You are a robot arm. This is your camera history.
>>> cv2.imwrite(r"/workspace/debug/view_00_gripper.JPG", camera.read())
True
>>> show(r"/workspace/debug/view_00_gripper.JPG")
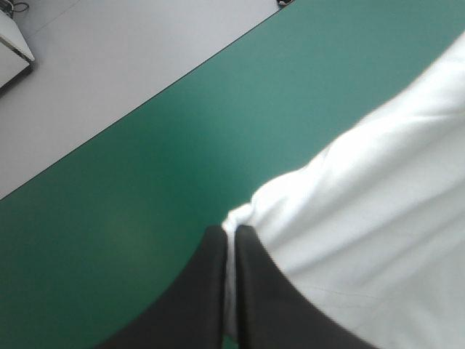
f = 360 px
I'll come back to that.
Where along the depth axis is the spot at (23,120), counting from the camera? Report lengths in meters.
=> 1.74
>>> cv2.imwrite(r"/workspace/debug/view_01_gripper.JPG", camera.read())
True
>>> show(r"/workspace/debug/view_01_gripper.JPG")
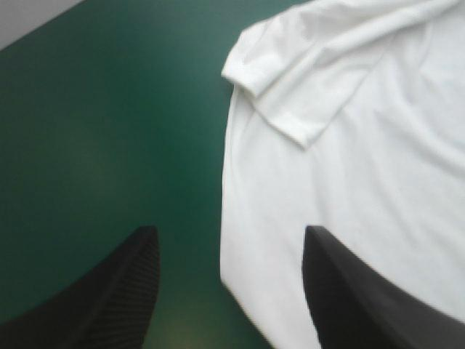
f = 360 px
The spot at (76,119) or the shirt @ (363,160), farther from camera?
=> spot at (76,119)
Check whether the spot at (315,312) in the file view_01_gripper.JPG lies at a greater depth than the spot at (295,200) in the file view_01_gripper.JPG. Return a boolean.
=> false
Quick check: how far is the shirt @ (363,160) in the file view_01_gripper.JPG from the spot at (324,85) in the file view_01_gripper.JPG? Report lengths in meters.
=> 0.09
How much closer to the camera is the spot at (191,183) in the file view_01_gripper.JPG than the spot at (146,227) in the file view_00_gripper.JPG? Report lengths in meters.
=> 0.10
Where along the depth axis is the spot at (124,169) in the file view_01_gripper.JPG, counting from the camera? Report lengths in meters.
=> 0.39
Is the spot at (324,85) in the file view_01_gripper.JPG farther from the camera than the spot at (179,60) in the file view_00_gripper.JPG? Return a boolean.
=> false
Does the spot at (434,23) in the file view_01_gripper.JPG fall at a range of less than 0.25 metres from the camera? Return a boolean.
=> false
